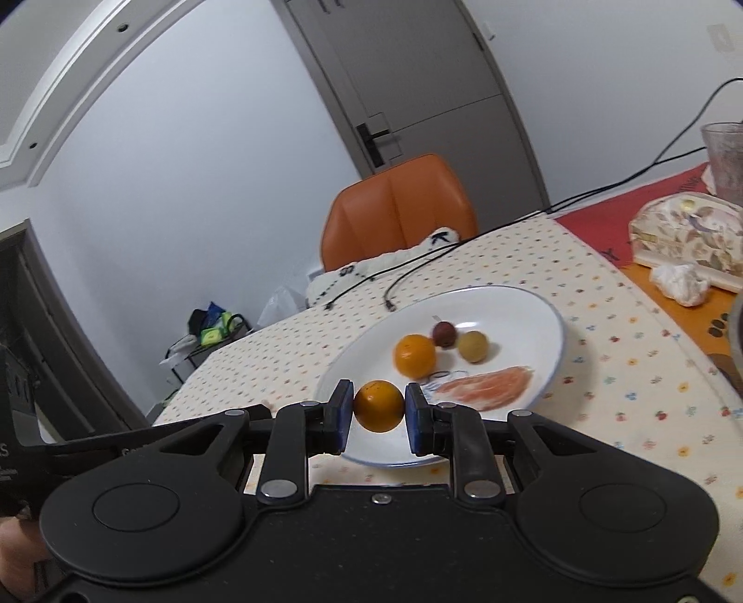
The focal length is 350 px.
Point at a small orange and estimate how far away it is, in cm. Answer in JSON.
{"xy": [413, 356], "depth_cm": 28.2}
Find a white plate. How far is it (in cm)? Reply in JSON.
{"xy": [524, 329], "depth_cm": 26.3}
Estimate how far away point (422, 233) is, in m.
0.91
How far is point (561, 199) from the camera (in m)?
1.46
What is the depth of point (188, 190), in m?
1.69
